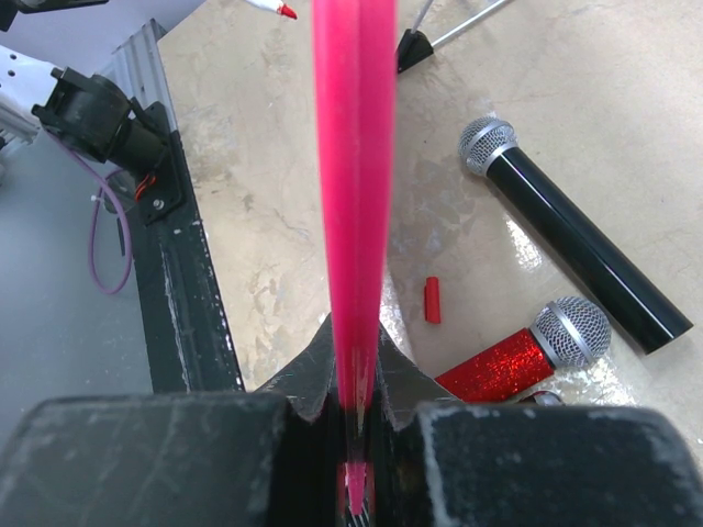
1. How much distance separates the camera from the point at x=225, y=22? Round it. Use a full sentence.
From the viewpoint of this photo, the point at x=225, y=22 is 64 centimetres away.
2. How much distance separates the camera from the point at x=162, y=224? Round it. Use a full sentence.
From the viewpoint of this photo, the point at x=162, y=224 is 55 centimetres away.
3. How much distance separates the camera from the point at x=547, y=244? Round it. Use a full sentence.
From the viewpoint of this photo, the point at x=547, y=244 is 36 centimetres away.
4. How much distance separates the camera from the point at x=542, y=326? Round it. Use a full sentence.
From the viewpoint of this photo, the point at x=542, y=326 is 30 centimetres away.
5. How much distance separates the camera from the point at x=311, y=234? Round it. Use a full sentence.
From the viewpoint of this photo, the point at x=311, y=234 is 46 centimetres away.
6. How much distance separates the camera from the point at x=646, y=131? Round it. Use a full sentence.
From the viewpoint of this photo, the point at x=646, y=131 is 35 centimetres away.
